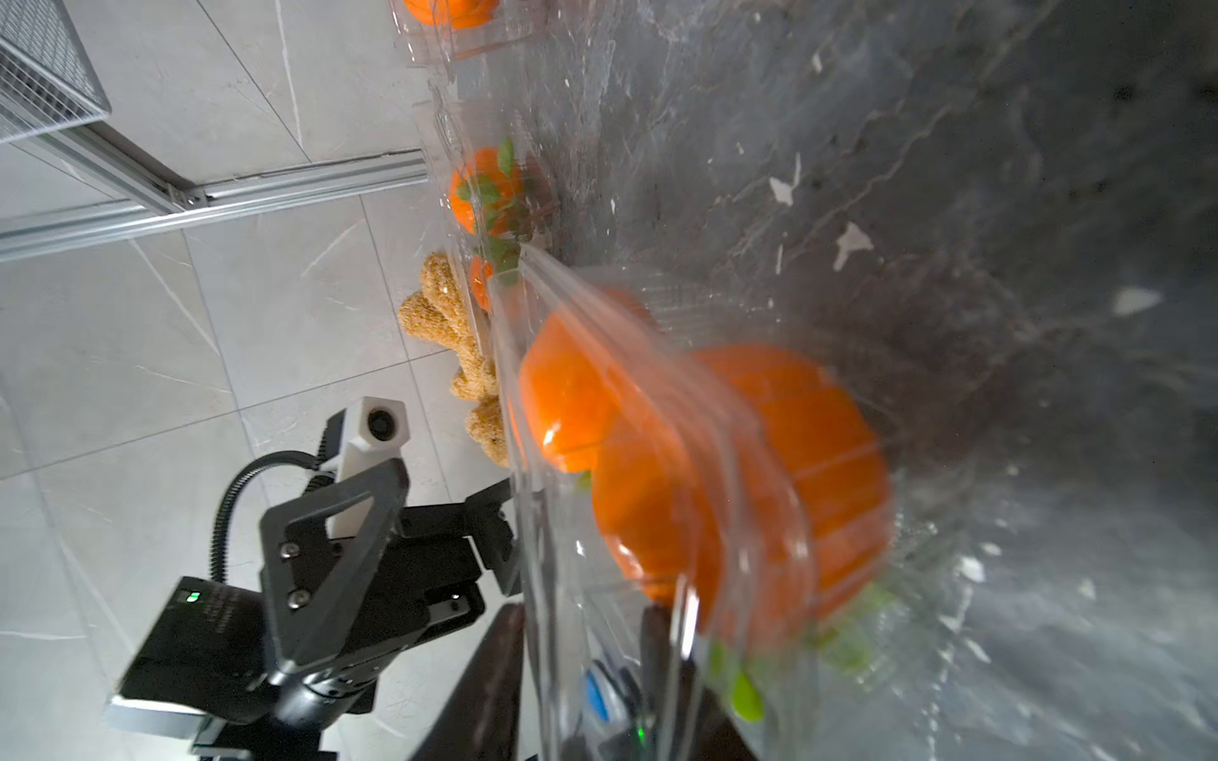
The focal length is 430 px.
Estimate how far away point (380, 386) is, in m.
0.686
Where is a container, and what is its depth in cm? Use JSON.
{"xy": [636, 616], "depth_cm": 8.8}
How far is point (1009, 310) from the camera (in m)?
0.074
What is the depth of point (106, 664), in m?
0.606
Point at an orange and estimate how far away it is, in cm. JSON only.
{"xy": [492, 183], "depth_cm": 30.4}
